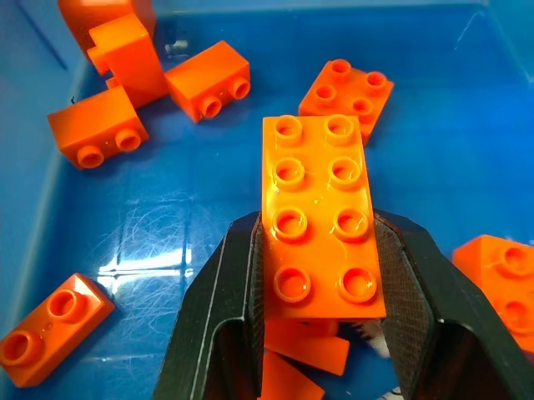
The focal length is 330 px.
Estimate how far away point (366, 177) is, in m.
0.101
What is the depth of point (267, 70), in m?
0.167
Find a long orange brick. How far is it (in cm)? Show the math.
Position in the image: (321, 220)
Edges: (261, 220), (373, 214)
Apparent span = sqrt((373 - 261)^2 + (220 - 214)^2) = 112 px
True span: about 3.2 cm
Depth = focal length * true span / apparent span = 330 * 3.2 / 112 = 9.4 cm
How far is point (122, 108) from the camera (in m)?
0.134
